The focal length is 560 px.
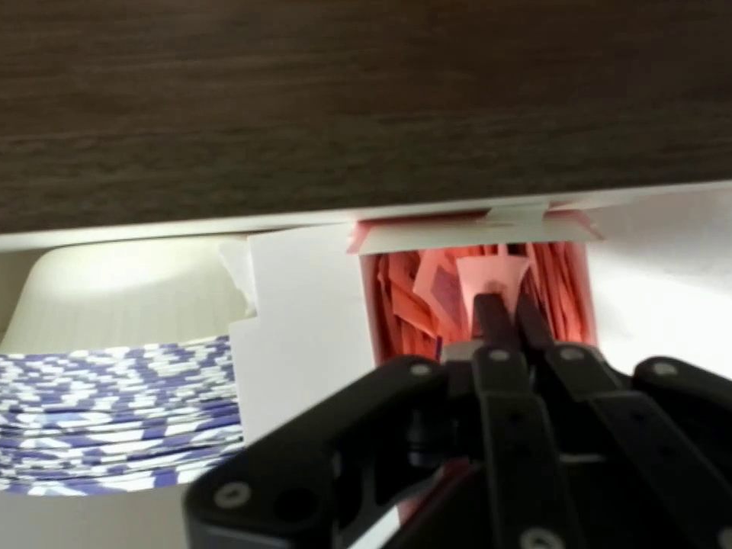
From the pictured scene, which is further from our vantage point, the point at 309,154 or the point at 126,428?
the point at 126,428

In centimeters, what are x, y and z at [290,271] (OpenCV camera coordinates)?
(-2.5, -0.1, 18.6)

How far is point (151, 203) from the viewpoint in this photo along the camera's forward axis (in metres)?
0.121

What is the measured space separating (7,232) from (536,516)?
0.116 m

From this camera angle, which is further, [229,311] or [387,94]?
[229,311]

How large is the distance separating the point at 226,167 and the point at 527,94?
0.068 metres

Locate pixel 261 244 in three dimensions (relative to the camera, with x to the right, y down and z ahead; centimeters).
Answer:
(-3.4, -1.0, 18.6)

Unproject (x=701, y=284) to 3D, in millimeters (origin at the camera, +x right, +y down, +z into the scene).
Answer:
(105, 3, 169)

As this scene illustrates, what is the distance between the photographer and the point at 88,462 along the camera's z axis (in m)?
0.167

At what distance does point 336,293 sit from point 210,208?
70 mm

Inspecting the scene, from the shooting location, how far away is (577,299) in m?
0.176

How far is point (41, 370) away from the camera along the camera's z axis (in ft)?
0.553

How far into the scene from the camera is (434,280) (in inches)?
6.98

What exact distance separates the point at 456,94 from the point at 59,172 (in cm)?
8.6

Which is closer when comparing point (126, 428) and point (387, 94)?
point (387, 94)

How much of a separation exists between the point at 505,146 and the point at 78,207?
0.303 ft

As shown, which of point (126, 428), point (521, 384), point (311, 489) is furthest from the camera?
point (126, 428)

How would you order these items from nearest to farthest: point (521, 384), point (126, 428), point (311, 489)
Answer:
point (311, 489), point (521, 384), point (126, 428)

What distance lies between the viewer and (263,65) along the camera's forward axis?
0.122 m

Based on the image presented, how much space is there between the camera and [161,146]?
0.398 ft

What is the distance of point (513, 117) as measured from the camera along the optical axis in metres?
0.124

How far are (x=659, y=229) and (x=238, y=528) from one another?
147mm

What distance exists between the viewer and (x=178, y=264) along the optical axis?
0.632 ft
